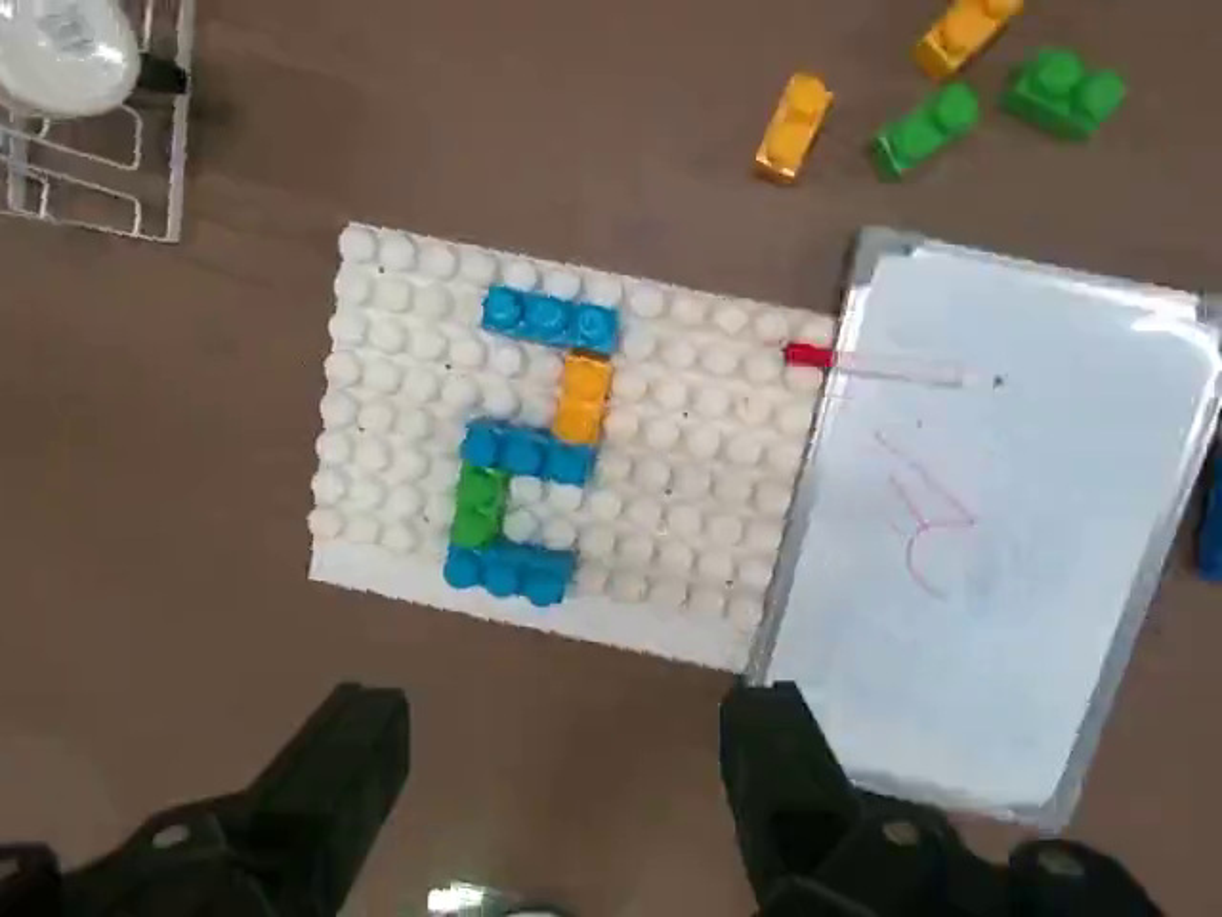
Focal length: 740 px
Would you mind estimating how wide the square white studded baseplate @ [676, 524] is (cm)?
36.8 centimeters
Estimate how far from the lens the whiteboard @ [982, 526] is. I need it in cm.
57.1 centimeters
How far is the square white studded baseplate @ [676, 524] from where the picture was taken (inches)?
22.7 inches
